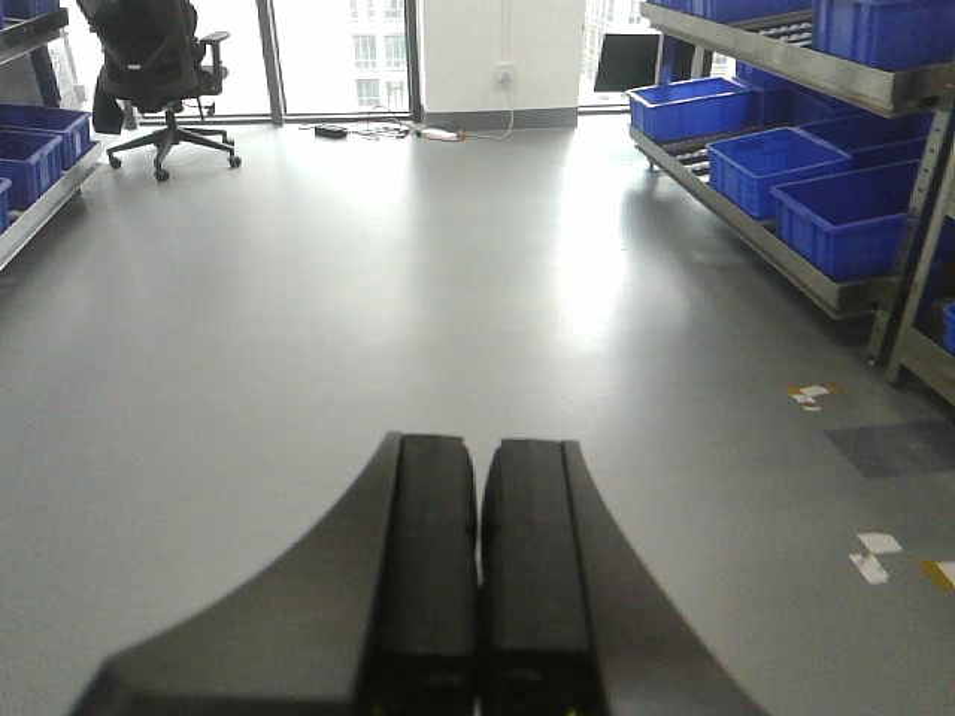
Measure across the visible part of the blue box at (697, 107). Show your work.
True size ≈ 50.1 cm
Edges: (631, 118), (753, 98)
Size in the image = √((753 − 631)² + (118 − 98)²) = 124 px
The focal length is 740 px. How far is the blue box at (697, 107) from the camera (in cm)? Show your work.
Depth = focal length × true size ÷ size in the image = 740 × 50.1 ÷ 124 = 299.0 cm
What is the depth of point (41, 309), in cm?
232.3
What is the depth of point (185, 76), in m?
3.40
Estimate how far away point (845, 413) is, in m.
1.75
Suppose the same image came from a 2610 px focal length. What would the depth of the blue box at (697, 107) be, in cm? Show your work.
Depth = focal length × true size ÷ size in the image = 2610 × 50.1 ÷ 124 = 1054.5 cm
